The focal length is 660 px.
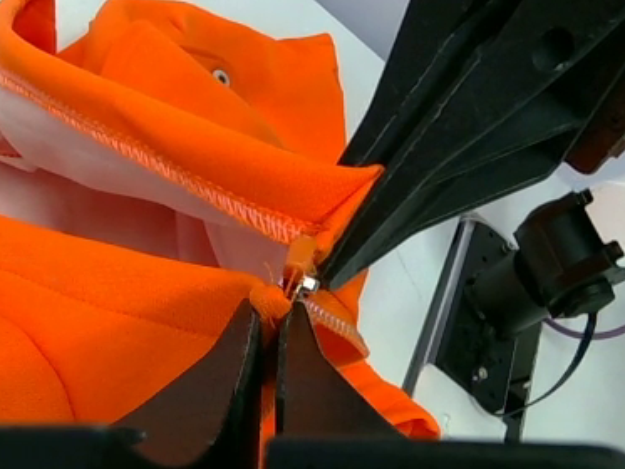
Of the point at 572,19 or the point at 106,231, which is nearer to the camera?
the point at 572,19

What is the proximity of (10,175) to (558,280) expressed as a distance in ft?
1.29

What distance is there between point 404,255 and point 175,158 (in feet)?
1.47

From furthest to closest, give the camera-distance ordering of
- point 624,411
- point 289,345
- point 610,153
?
1. point 624,411
2. point 610,153
3. point 289,345

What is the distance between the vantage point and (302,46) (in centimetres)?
62.8

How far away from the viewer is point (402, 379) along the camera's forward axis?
0.52m

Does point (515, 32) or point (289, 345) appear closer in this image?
point (289, 345)

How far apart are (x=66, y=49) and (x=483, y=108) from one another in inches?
15.56

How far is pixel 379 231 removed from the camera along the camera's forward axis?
16.2 cm

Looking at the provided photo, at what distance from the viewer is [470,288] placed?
593mm

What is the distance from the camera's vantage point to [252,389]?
3.66 inches

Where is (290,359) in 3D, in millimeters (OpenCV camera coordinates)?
(-4, 20, 106)

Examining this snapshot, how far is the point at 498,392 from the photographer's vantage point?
56.1 cm

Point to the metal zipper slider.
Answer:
[300, 278]

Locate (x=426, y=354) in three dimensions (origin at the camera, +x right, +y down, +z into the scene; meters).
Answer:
(0.093, 0.098, 0.539)

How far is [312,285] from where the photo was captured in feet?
0.54

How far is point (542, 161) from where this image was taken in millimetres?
187

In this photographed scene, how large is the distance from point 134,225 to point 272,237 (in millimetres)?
271
